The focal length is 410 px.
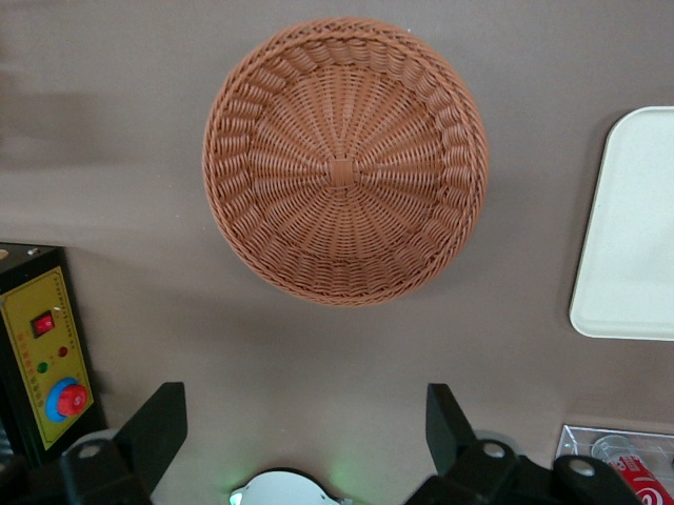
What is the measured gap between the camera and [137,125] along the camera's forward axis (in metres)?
0.479

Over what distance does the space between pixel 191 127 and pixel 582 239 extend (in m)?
0.470

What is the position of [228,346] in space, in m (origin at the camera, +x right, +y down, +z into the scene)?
(-0.159, 0.126, 0.580)

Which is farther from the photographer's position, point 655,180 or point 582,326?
point 582,326

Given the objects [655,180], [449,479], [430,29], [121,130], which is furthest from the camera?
[121,130]

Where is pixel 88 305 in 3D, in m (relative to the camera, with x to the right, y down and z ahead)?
(-0.360, 0.068, 0.582)

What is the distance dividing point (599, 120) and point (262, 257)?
0.389 meters

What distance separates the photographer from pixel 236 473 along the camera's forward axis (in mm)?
672

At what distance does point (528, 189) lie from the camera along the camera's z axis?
1.487 ft

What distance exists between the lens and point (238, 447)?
25.58 inches

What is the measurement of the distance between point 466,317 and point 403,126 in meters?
0.250

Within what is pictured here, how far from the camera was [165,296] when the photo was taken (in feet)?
1.841

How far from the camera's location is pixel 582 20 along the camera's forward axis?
39.0 centimetres

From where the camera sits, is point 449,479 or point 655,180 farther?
point 655,180

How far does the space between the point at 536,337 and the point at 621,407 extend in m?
0.161

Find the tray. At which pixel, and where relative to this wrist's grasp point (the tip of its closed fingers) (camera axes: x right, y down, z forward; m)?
(632, 233), offset (0.342, -0.081, 0.293)

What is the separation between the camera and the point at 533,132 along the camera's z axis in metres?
0.431

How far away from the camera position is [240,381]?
600 millimetres
